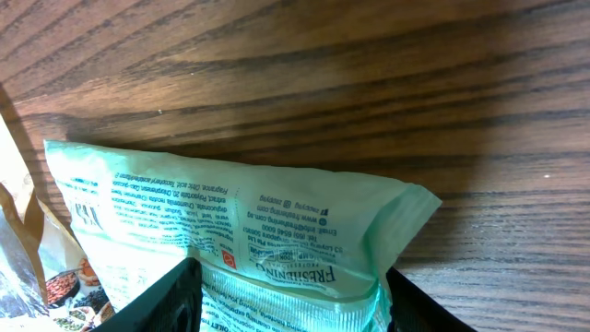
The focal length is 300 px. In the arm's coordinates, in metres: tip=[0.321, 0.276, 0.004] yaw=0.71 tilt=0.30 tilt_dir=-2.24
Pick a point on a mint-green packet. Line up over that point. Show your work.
Mint-green packet: at (230, 221)
Where the gripper would land: (291, 274)
Gap right in the image ≈ -0.015 m
Gap up in the image ≈ 0.023 m
Image right, in the arm's axes = (cos(yaw), sin(yaw)) = (cos(0.71), sin(0.71)) = (0.758, 0.652)
Image up, in the arm's axes = (-sin(yaw), cos(yaw)) = (-0.652, 0.758)
Move = gap right × image right + gap up × image up = -0.015 × (0.758, 0.652) + 0.023 × (-0.652, 0.758) = (-0.026, 0.008) m
Goal = tip + move = (0.321, 0.276) + (-0.026, 0.008) = (0.295, 0.284) m
Distance to move = √((-0.026)² + 0.008²) = 0.027 m
Lined up already (within 0.02 m)? 0.027 ≥ 0.02, so no
